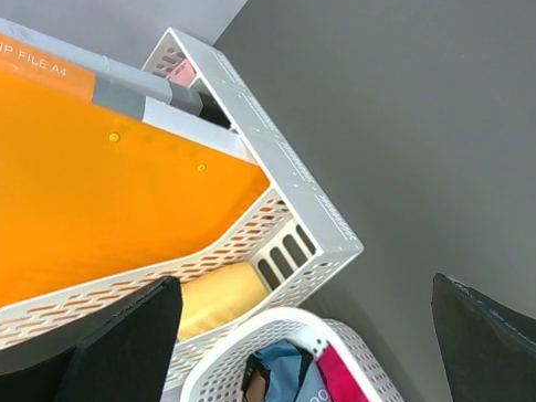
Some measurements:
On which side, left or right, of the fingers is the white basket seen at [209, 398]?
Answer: left
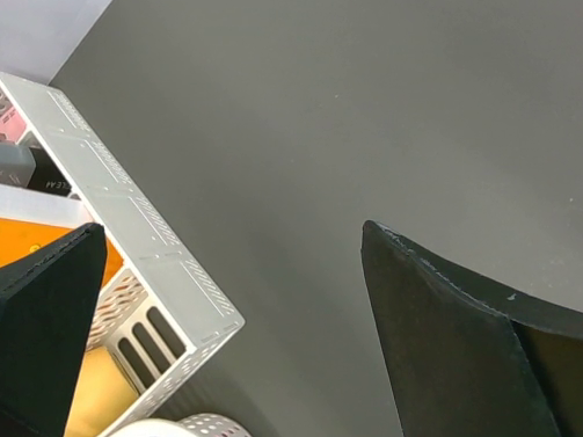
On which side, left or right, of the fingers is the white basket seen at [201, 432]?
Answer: left
